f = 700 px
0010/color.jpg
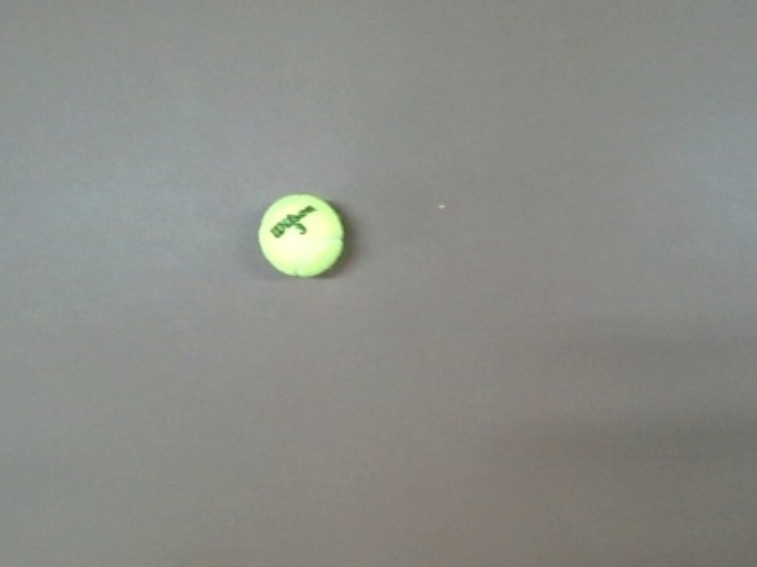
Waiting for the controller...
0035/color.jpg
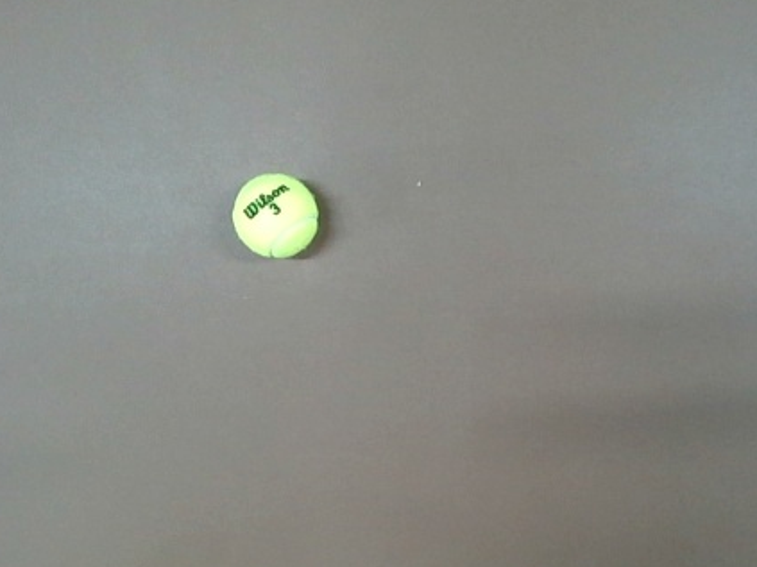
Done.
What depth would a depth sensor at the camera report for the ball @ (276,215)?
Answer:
roughly 21.7 in
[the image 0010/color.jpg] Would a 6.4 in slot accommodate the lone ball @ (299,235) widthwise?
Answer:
yes
